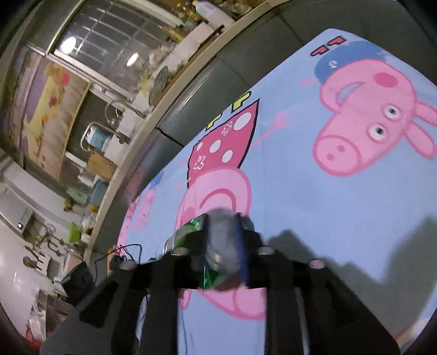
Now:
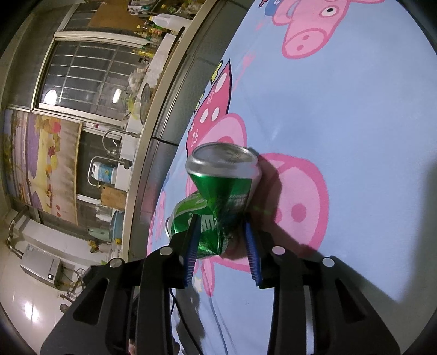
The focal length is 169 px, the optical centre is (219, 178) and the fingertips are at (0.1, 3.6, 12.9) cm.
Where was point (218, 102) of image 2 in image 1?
[233, 144]
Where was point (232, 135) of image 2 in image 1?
[237, 196]
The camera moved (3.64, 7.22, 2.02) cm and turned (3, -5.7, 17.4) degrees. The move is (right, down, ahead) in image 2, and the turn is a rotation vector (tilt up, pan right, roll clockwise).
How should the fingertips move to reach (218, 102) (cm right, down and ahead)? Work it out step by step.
Match in image 1: (233, 144)
Lens distortion: too large to triangulate
Estimated depth ≈ 24.9 cm
Right of the camera ≈ -0.1 cm
Down from the camera ≈ -12.1 cm
Offset = (right, down, depth) - fingertips = (-0.1, -12.1, 24.9) - (0.1, 3.6, 12.9) = (-0.2, -15.7, 12.0) cm
Between the fingers? no
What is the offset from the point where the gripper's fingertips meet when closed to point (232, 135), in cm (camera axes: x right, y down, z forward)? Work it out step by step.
Match in image 1: (237, 196)
Lens distortion: small
Corrected for the turn = (237, 196) rotated by (-3, 5.7, -17.4) degrees = (260, 196)
Shift in y = 196 - 135 = 61 px
Pixels from centre = 196 - 178 = 18 px
Depth = (focal length × move down - pixels from centre × move ahead) / shift = (169 × 7.22 - 18 × 2.02) / 61 = (1220.18 - 36.36) / 61 = 1183.82 / 61 = 19.4 cm
Right of the camera ≈ 1.6 cm
Down from the camera ≈ -5.1 cm
Offset = (right, down, depth) - fingertips = (1.6, -5.1, 19.4) - (0.1, 3.6, 12.9) = (1.5, -8.7, 6.5) cm
Between the fingers? no
